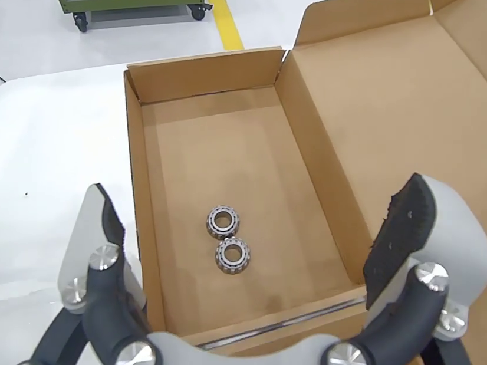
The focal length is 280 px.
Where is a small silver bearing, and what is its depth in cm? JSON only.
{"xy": [233, 252], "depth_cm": 30.8}
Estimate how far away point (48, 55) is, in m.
1.192
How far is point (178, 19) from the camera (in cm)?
139.9
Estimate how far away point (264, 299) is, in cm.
29.2
